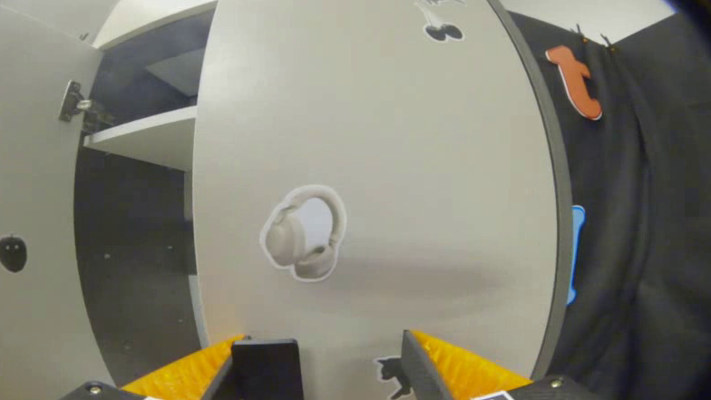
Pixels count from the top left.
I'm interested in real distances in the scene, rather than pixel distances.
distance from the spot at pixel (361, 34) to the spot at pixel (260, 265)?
20.0 centimetres

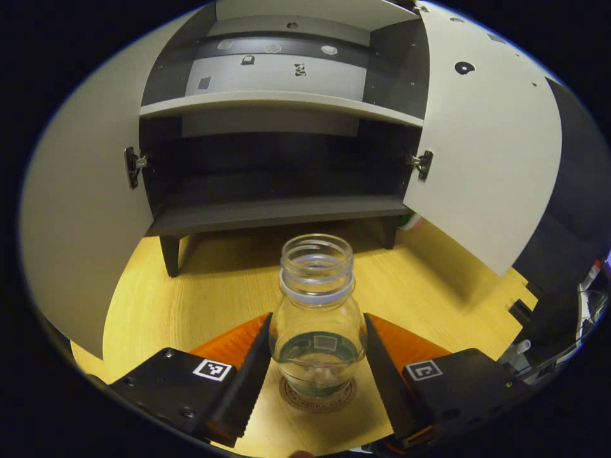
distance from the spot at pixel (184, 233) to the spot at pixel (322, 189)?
24.6 centimetres

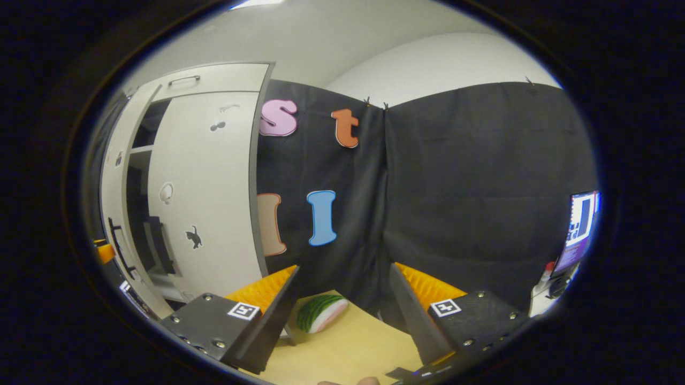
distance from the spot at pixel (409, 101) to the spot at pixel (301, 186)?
96.0 centimetres

